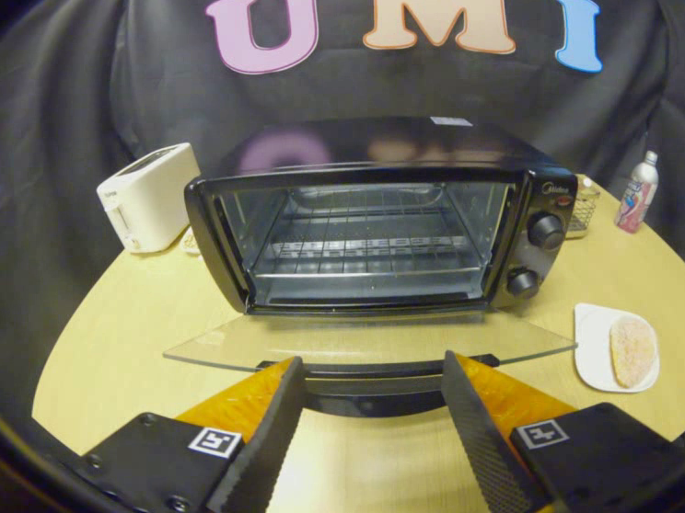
Q1. What's the range from the camera to the white plate located at [593, 353]? Round it.
A1. About 24 centimetres.

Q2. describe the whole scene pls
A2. A black toaster oven with its glass door folded down sits in the middle of a light wooden table, with a white toaster to its left and a bottle and a white plate holding a flat piece of food to its right. Dark cloth hangs behind with big pastel letters on it. Two gripper fingers with orange inner parts and square markers reach in from the bottom.

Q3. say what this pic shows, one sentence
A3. A gripper in front of an open, empty black toaster oven on a light wooden table, with a white toaster, a bottle and a plate of food around it.

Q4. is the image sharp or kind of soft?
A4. It's a bit soft and grainy, but the main objects are easy to make out.

Q5. Which one is deeper in the image, the spot at pixel [246, 160] or the creamy white toaster located at [150, 197]?
A5. The creamy white toaster located at [150, 197].

Q6. Could you tell me how far apart the spot at pixel [516, 38] and the white plate located at [593, 353] really are? Round it.
A6. About 73 centimetres.

